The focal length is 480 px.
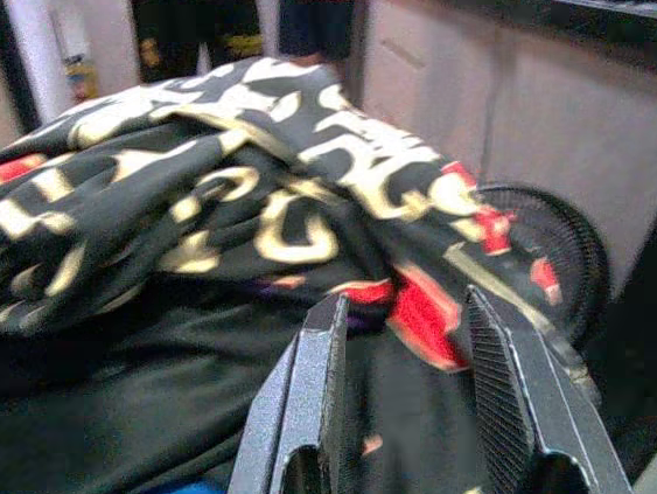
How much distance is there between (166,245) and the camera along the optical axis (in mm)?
181

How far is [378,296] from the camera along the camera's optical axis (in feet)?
0.659

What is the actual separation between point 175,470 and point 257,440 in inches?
4.60

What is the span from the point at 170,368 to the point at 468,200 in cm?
14.3

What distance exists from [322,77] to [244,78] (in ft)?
0.148

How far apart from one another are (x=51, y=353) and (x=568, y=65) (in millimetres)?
863

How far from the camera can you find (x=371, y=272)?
0.671ft

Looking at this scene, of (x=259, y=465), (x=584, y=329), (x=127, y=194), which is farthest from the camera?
(x=584, y=329)

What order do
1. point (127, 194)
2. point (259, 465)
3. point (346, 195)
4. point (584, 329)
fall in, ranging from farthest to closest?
point (584, 329) > point (346, 195) > point (127, 194) > point (259, 465)

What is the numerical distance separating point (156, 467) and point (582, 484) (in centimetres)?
14.7

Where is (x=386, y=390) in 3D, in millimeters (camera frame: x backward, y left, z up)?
(-181, -22, -55)

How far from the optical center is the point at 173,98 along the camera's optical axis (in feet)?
0.779

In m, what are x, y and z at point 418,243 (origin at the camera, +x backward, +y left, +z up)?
(-0.200, -0.038, 0.001)

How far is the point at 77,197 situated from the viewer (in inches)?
6.84

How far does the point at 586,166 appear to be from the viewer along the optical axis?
29.94 inches

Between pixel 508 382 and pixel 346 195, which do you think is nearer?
pixel 508 382

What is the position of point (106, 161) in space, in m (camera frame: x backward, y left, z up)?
(-0.189, 0.086, 0.033)

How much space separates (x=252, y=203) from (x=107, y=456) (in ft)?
0.345

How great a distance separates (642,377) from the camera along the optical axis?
600mm

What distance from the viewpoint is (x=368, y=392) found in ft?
0.600

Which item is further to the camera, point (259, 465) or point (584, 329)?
point (584, 329)

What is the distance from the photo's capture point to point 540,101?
863mm

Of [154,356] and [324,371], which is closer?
[324,371]
